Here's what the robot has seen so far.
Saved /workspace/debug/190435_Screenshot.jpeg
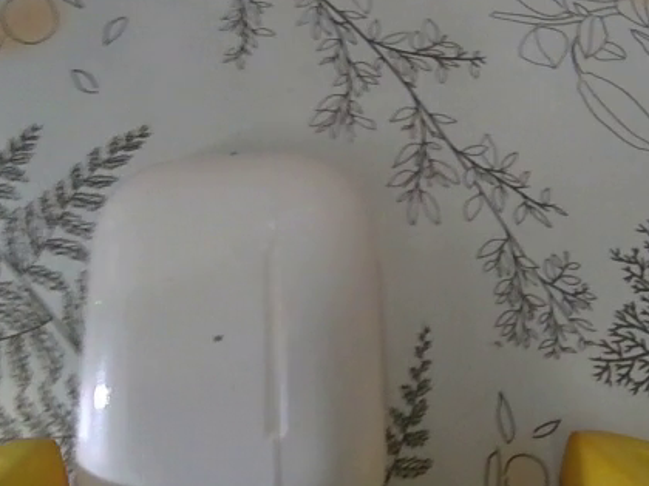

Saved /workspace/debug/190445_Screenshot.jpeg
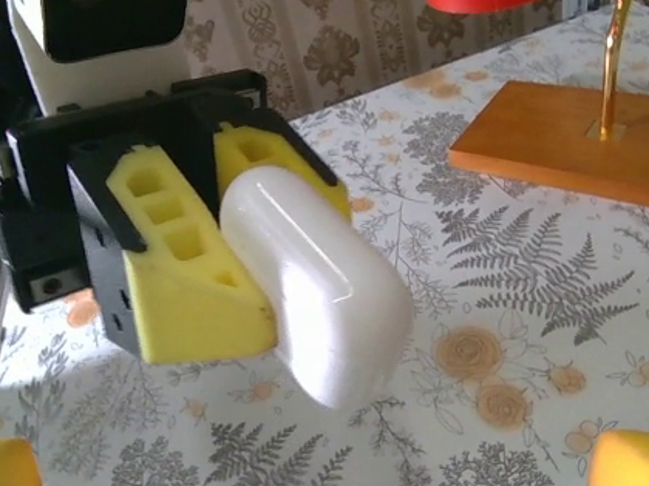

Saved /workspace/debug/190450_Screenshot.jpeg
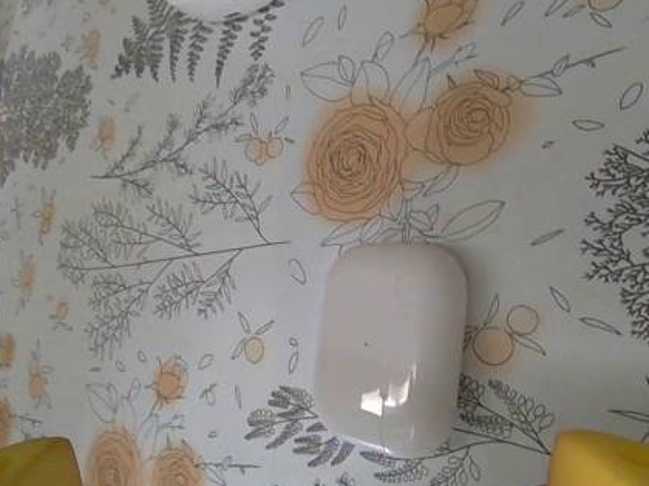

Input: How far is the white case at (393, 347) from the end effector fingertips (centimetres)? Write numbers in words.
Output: Seven centimetres
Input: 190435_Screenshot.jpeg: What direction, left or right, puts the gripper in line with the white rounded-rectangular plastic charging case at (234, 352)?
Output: Left
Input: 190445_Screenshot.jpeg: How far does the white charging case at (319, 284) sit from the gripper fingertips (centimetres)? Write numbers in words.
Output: Four centimetres
